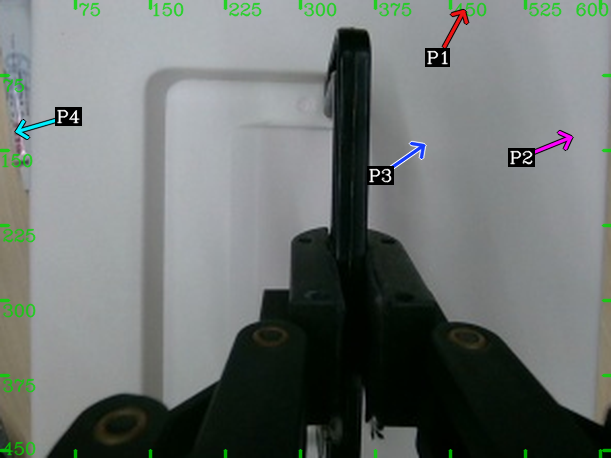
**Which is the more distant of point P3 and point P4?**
Point P4

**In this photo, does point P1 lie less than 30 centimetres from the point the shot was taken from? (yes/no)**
Yes

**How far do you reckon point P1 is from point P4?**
29.3 centimetres

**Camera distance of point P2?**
12.8 centimetres

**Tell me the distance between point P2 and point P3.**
4.2 centimetres

